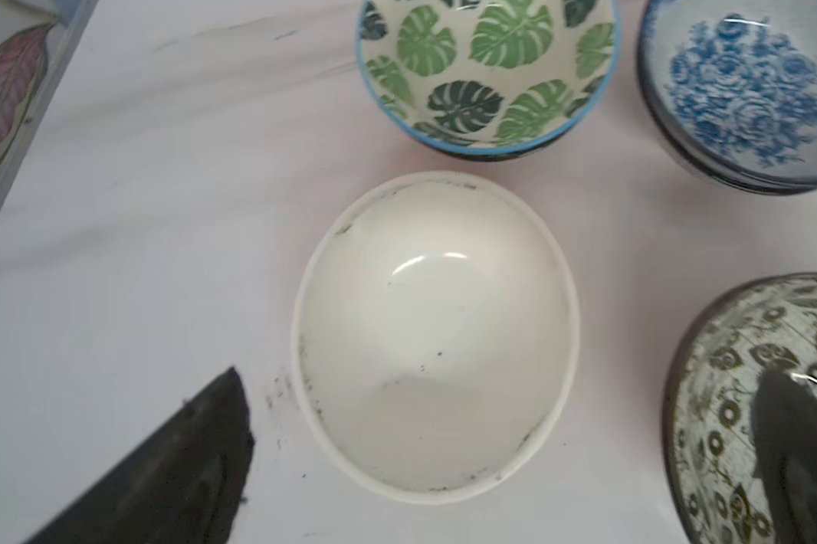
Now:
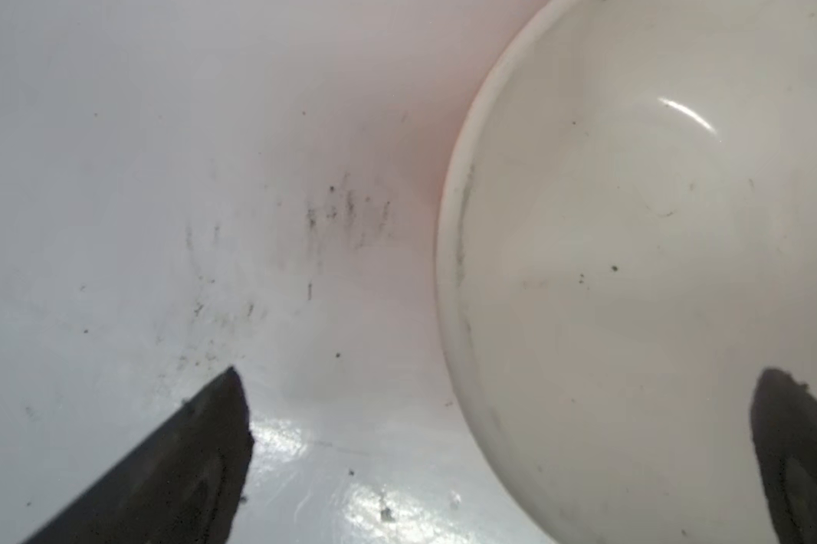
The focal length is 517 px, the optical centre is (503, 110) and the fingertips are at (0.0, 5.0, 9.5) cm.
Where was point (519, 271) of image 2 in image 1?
[380, 379]
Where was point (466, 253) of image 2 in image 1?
[314, 383]
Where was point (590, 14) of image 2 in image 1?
[340, 241]
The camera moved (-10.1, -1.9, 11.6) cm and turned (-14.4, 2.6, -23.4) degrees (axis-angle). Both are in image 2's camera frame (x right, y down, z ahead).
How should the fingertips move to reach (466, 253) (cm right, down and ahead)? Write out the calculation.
In image 1: (314, 383)
Lens distortion: small
Corrected for the turn = (314, 383) rotated by (14.4, -2.6, 23.4) degrees = (239, 147)
Disparity in x = 239 - 466 = -227 px
Pixels from centre = 239 - 503 = -264 px
Depth = (focal length * move right - pixels from centre * move ahead) / disparity = (517 * (-10.1) - (-264) * 11.6) / (-227) = (-5221.7 - (-3062.4)) / (-227) = -2159.3 / (-227) = 9.5 cm
Right of the camera = (x - centre x) * depth / focal length = (466 - 503) * 9.5 / 517 = -0.7 cm
Down from the camera = (y - centre y) * depth / focal length = (253 - 110) * 9.5 / 517 = 2.6 cm
From the fingertips = (right, down, depth) - fingertips = (-0.7, 2.6, 9.5) - (0.0, 5.0, 9.5) = (-0.7, -2.4, 0.0) cm
Between the fingers? no
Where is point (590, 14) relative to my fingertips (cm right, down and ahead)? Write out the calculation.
In image 1: (340, 241)
Lens distortion: small
Corrected for the turn = (340, 241) rotated by (14.4, -2.6, 23.4) degrees = (304, 33)
Disparity in x = 304 - 590 = -286 px
Pixels from centre = 304 - 503 = -199 px
Depth = (focal length * move right - pixels from centre * move ahead) / disparity = (517 * (-10.1) - (-199) * 11.6) / (-286) = (-5221.7 - (-2308.4)) / (-286) = -2913.3 / (-286) = 10.2 cm
Right of the camera = (x - centre x) * depth / focal length = (590 - 503) * 10.2 / 517 = 1.7 cm
Down from the camera = (y - centre y) * depth / focal length = (14 - 110) * 10.2 / 517 = -1.9 cm
From the fingertips = (right, down, depth) - fingertips = (1.7, -1.9, 10.2) - (0.0, 5.0, 9.5) = (1.7, -6.9, 0.7) cm
Between the fingers? no
